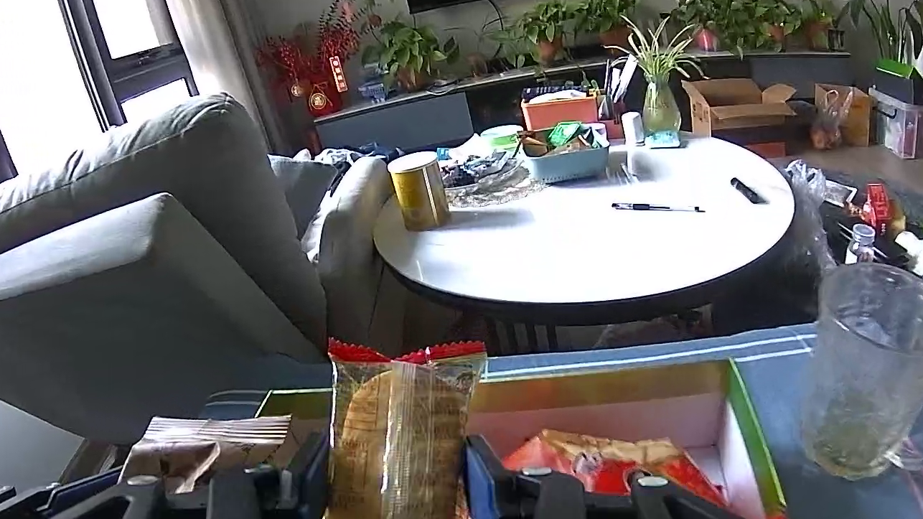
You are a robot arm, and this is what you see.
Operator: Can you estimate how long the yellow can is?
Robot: 12 cm
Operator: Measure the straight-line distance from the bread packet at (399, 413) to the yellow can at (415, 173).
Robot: 69 cm
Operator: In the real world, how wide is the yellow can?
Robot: 7 cm
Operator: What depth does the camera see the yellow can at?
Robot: 77 cm
